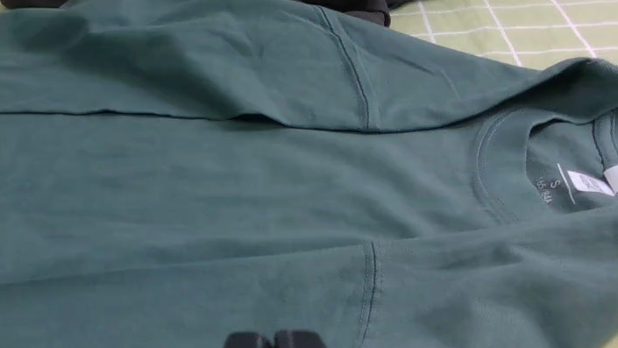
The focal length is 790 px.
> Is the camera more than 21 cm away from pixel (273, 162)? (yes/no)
Yes
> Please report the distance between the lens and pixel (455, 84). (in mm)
463 mm
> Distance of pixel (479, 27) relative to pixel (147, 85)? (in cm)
23.6 cm
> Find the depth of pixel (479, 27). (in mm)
558 mm
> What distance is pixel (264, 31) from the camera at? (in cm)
48.1 cm
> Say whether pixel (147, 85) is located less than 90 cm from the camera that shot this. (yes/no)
Yes
